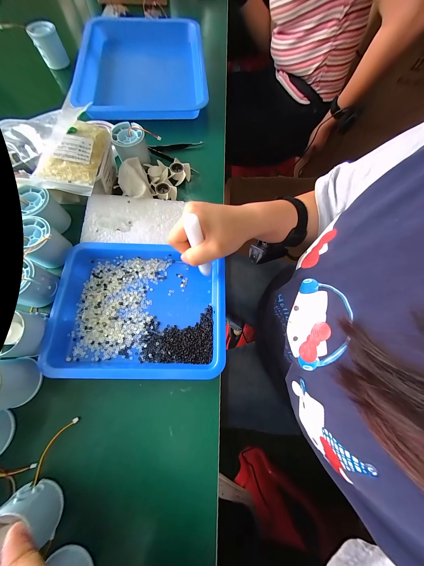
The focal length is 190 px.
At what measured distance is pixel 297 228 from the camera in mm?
262

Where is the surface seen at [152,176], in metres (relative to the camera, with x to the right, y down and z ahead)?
(-0.103, -0.183, 0.327)

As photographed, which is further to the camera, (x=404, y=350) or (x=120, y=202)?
(x=120, y=202)

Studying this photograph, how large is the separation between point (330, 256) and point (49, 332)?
0.340m

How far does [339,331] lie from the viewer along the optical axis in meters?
0.177

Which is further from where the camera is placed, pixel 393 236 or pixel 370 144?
pixel 370 144

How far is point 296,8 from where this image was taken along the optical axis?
47.6 centimetres

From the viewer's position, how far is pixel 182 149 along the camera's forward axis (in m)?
0.365

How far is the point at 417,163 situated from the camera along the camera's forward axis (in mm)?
157

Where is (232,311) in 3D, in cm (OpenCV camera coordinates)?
(5.7, 7.8, 51.9)

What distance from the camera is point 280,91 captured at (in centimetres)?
60.9

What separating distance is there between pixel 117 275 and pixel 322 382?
281 millimetres

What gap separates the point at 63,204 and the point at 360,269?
1.389ft

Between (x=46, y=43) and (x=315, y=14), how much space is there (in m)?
0.635

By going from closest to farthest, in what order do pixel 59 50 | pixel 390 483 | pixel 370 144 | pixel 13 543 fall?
pixel 390 483, pixel 13 543, pixel 59 50, pixel 370 144

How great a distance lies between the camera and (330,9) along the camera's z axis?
1.520 ft

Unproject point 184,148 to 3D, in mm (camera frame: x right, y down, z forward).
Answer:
(-54, -259, 367)

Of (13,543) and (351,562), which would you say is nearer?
(13,543)

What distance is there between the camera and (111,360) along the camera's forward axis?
0.244m

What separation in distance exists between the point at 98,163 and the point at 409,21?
27.31 inches

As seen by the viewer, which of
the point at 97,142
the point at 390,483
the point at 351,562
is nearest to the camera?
the point at 390,483

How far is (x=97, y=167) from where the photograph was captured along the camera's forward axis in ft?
0.875

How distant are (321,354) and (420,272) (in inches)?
3.87
